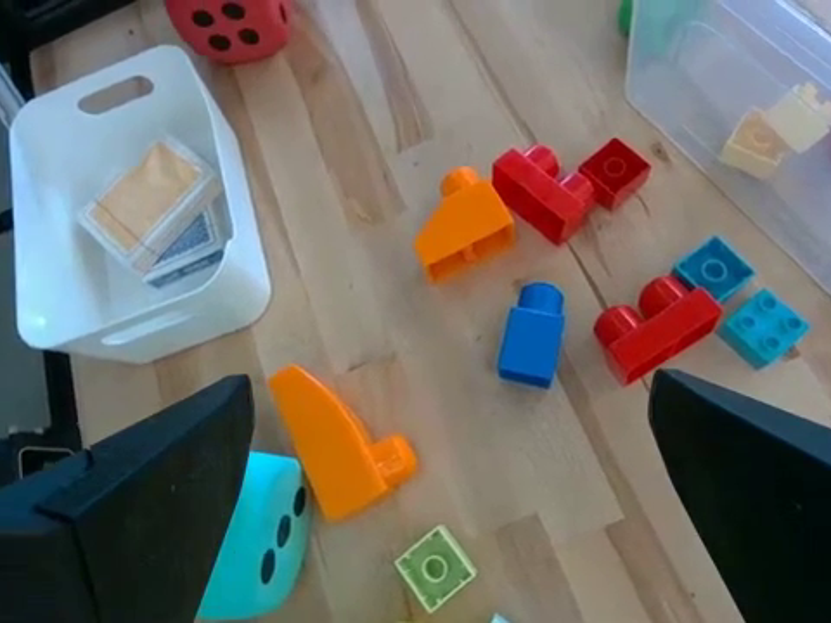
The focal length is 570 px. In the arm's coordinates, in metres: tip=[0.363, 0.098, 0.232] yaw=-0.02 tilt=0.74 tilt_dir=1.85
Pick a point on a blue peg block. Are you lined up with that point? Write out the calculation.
Blue peg block: at (714, 269)
Where the gripper would land, going straight down: (537, 477)
Error right in the image ≈ 0.110 m
Error up in the image ≈ 0.113 m
Image right, in the arm's axes = (cos(yaw), sin(yaw)) = (cos(-0.02), sin(-0.02)) = (1.000, -0.020)
Image up, in the arm's axes = (-sin(yaw), cos(yaw)) = (0.020, 1.000)
Move = error right × image right + error up × image up = 0.110 × (1.000, -0.020) + 0.113 × (0.020, 1.000) = (0.112, 0.111) m
Target = tip + move = (0.363, 0.098) + (0.112, 0.111) = (0.475, 0.209) m
Length of the move = √(0.112² + 0.111²) = 0.158 m
Lined up (within 0.02 m)? 0.158 ≥ 0.02, so no
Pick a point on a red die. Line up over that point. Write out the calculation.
Red die: at (236, 32)
Where the gripper would land, going straight down: (537, 477)
Error right in the image ≈ -0.202 m
Error up in the image ≈ 0.327 m
Image right, in the arm's axes = (cos(yaw), sin(yaw)) = (cos(-0.02), sin(-0.02)) = (1.000, -0.020)
Image up, in the arm's axes = (-sin(yaw), cos(yaw)) = (0.020, 1.000)
Move = error right × image right + error up × image up = -0.202 × (1.000, -0.020) + 0.327 × (0.020, 1.000) = (-0.195, 0.331) m
Target = tip + move = (0.363, 0.098) + (-0.195, 0.331) = (0.168, 0.429) m
Length of the move = √((-0.195)² + 0.331²) = 0.384 m
Already lined up (within 0.02 m)? 0.384 ≥ 0.02, so no
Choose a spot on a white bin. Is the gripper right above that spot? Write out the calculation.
White bin: at (71, 163)
Where the gripper would land, going straight down: (537, 477)
Error right in the image ≈ -0.327 m
Error up in the image ≈ 0.228 m
Image right, in the arm's axes = (cos(yaw), sin(yaw)) = (cos(-0.02), sin(-0.02)) = (1.000, -0.020)
Image up, in the arm's axes = (-sin(yaw), cos(yaw)) = (0.020, 1.000)
Move = error right × image right + error up × image up = -0.327 × (1.000, -0.020) + 0.228 × (0.020, 1.000) = (-0.322, 0.235) m
Target = tip + move = (0.363, 0.098) + (-0.322, 0.235) = (0.041, 0.333) m
Length of the move = √((-0.322)² + 0.235²) = 0.399 m
Lined up (within 0.02 m)? 0.399 ≥ 0.02, so no
